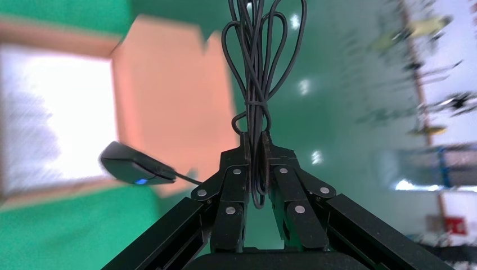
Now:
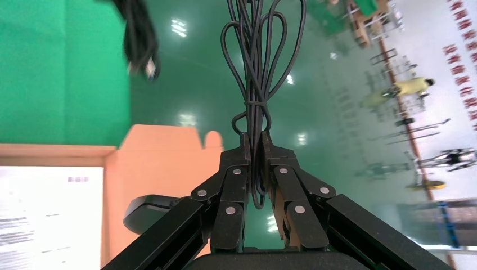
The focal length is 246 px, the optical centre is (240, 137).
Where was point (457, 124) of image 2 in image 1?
[468, 67]
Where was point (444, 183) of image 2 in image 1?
[444, 128]
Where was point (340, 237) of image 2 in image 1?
on the gripper
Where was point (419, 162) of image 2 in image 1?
[422, 108]
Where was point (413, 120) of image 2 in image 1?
[421, 64]
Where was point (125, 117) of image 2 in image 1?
[125, 21]
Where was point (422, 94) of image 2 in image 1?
[434, 36]
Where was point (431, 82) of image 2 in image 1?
[447, 22]
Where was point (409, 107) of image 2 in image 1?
[419, 51]
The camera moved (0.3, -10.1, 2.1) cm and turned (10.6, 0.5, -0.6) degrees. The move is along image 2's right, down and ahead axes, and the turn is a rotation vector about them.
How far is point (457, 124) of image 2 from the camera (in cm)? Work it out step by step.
Same point in image 1: (468, 67)
Lens distortion: small
With the camera's turn undone = (468, 67) rotated by (-10.6, -0.5, 0.6) degrees = (457, 117)
Shift in y = 117 - 124 = -7 px, too small to triangulate
Depth by eye ≈ 347.6 cm
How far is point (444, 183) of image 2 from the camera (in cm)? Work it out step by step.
Same point in image 1: (444, 128)
Lens distortion: small
With the camera's turn undone = (444, 128) rotated by (-10.6, -0.5, 0.6) degrees = (443, 176)
Shift in y = 176 - 183 = -7 px, too small to triangulate
Depth by eye ≈ 354.8 cm
